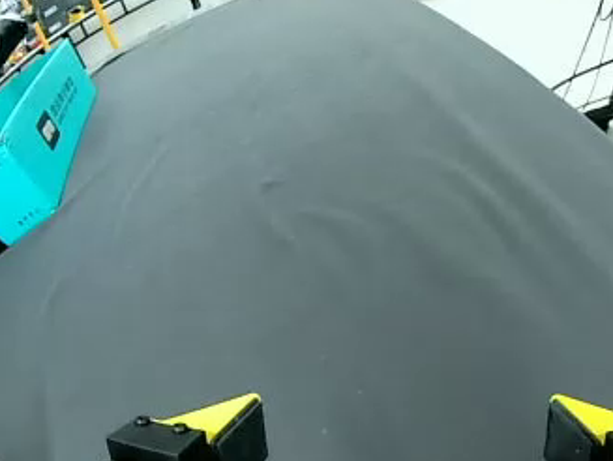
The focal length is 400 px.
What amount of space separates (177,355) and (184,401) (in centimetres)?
4.3

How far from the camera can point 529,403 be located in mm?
214

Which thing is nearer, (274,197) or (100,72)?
(274,197)

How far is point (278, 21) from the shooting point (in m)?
0.718

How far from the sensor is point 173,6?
2.832 metres

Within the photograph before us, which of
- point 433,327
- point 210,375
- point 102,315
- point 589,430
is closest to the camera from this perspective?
point 589,430

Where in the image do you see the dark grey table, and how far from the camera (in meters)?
(375, 188), 0.368 meters

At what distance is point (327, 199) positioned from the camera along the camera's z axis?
375 millimetres

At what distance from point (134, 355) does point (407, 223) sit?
0.908 feet

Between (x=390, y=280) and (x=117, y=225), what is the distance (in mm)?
339

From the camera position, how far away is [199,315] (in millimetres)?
335

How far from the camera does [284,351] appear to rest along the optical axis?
0.293 meters

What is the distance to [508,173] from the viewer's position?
33.7 centimetres

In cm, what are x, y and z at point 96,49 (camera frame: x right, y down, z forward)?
(-194.4, -155.3, 287.6)

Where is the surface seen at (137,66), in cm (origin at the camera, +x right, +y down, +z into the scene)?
(-40.5, -36.7, 79.5)

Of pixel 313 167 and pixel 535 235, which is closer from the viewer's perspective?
pixel 535 235

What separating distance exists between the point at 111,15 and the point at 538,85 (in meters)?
3.443

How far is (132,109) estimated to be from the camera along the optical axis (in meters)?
0.647

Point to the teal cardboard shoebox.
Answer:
(4, 160)
